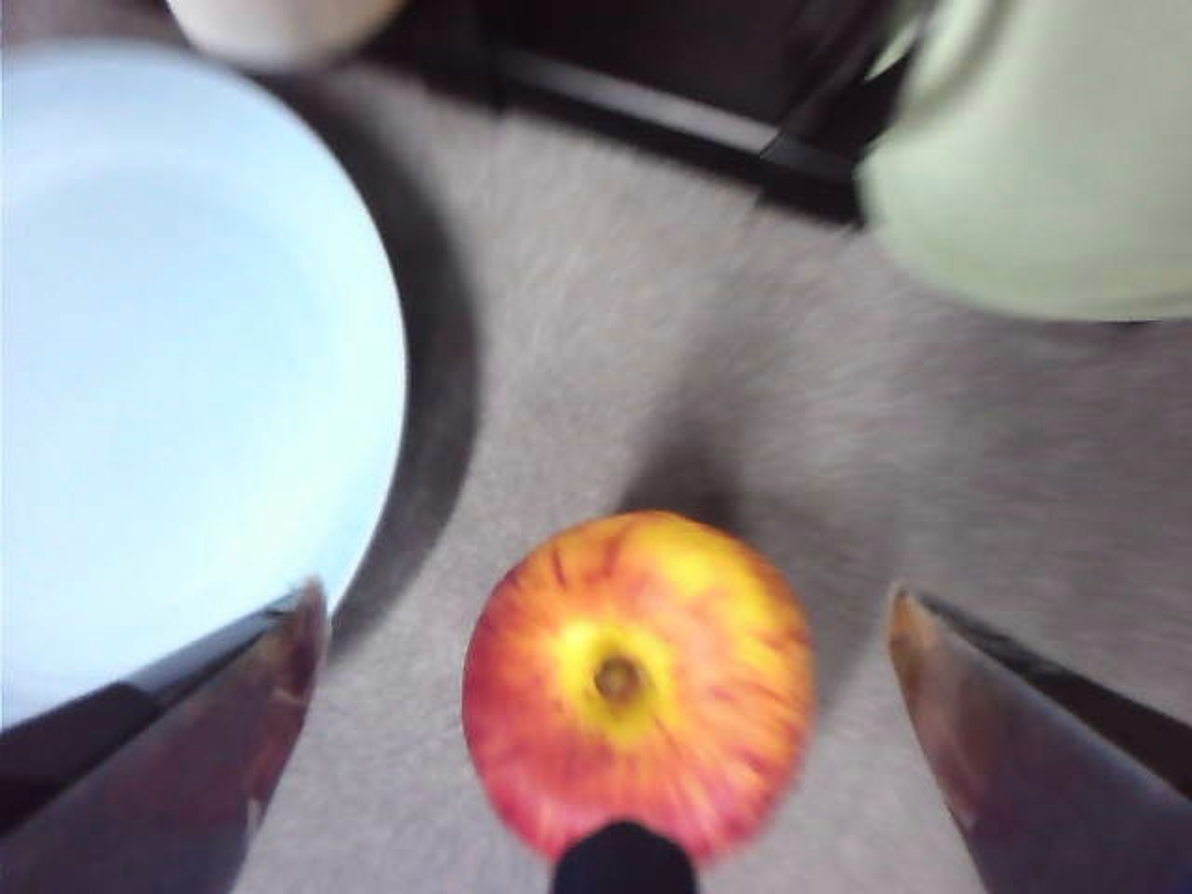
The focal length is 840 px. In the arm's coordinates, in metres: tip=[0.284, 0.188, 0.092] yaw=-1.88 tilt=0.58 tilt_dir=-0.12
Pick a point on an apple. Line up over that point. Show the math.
Apple: pixel (641, 680)
Going straight down, the gripper lands at: (622, 608)
Gap right in the image ≈ 0.003 m
Gap up in the image ≈ -0.013 m
Image right, in the arm's axes = (cos(yaw), sin(yaw)) = (cos(-1.88), sin(-1.88)) = (-0.304, -0.953)
Image up, in the arm's axes = (-sin(yaw), cos(yaw)) = (0.953, -0.304)
Move = gap right * image right + gap up * image up = 0.003 * (-0.304, -0.953) + (-0.013) * (0.953, -0.304) = (-0.013, 0.001) m
Target = tip + move = (0.284, 0.188) + (-0.013, 0.001) = (0.271, 0.189) m
Length of the move = sqrt((-0.013)^2 + 0.001^2) = 0.013 m
Lined up already (within 0.02 m)? 0.013 < 0.02, so yes
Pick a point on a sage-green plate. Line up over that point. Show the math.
Sage-green plate: pixel (1043, 161)
Going straight down, the gripper lands at: (622, 608)
Gap right in the image ≈ 0.087 m
Gap up in the image ≈ 0.096 m
Image right, in the arm's axes = (cos(yaw), sin(yaw)) = (cos(-1.88), sin(-1.88)) = (-0.304, -0.953)
Image up, in the arm's axes = (-sin(yaw), cos(yaw)) = (0.953, -0.304)
Move = gap right * image right + gap up * image up = 0.087 * (-0.304, -0.953) + 0.096 * (0.953, -0.304) = (0.065, -0.112) m
Target = tip + move = (0.284, 0.188) + (0.065, -0.112) = (0.349, 0.076) m
Length of the move = sqrt(0.065^2 + (-0.112)^2) = 0.129 m
Lined up already (within 0.02 m)? 0.129 >= 0.02, so no
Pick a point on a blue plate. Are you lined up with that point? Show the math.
Blue plate: pixel (168, 371)
Going straight down, the gripper lands at: (622, 608)
Gap right in the image ≈ -0.135 m
Gap up in the image ≈ 0.064 m
Image right, in the arm's axes = (cos(yaw), sin(yaw)) = (cos(-1.88), sin(-1.88)) = (-0.304, -0.953)
Image up, in the arm's axes = (-sin(yaw), cos(yaw)) = (0.953, -0.304)
Move = gap right * image right + gap up * image up = -0.135 * (-0.304, -0.953) + 0.064 * (0.953, -0.304) = (0.102, 0.109) m
Target = tip + move = (0.284, 0.188) + (0.102, 0.109) = (0.386, 0.297) m
Length of the move = sqrt(0.102^2 + 0.109^2) = 0.149 m
Lined up (within 0.02 m)? 0.149 >= 0.02, so no
